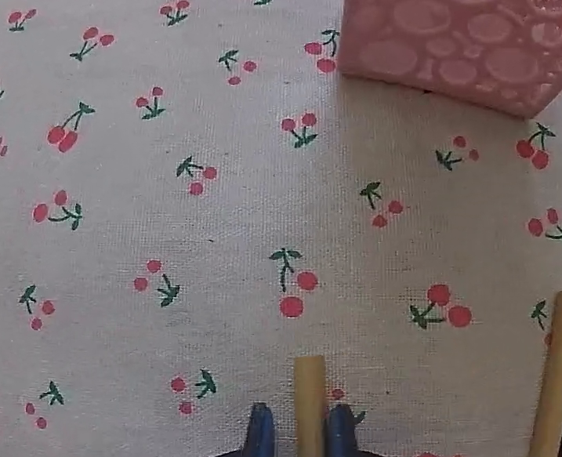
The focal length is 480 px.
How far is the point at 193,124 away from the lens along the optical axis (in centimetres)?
14.4

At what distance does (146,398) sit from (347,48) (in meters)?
0.11

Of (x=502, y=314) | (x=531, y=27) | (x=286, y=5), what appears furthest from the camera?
(x=286, y=5)

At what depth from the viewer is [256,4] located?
6.20 inches

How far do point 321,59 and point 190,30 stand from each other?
1.80 inches

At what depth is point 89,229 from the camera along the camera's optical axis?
0.442 ft

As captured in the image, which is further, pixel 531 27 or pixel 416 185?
pixel 416 185

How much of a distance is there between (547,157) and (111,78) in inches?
5.69

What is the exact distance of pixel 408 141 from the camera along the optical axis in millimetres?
141

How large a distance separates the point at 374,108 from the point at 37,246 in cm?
11.0

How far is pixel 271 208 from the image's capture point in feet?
0.44

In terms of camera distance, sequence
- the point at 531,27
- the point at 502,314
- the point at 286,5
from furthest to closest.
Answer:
the point at 286,5, the point at 502,314, the point at 531,27

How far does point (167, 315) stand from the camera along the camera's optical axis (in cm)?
12.7

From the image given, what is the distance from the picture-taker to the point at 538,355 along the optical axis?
12.2 centimetres

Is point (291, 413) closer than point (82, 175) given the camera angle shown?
Yes

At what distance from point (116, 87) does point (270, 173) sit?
6.1cm

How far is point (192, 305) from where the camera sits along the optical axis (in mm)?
128

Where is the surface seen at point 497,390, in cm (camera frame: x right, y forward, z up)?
(6.0, 11.9, -4.4)

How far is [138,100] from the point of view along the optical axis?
14.7 centimetres

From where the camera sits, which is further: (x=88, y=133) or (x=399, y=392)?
(x=88, y=133)

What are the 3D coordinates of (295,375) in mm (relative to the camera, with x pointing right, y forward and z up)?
(4, 121, -38)

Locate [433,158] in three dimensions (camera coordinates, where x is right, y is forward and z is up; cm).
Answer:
(4.5, 13.9, 2.2)

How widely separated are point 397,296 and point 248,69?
0.276 feet
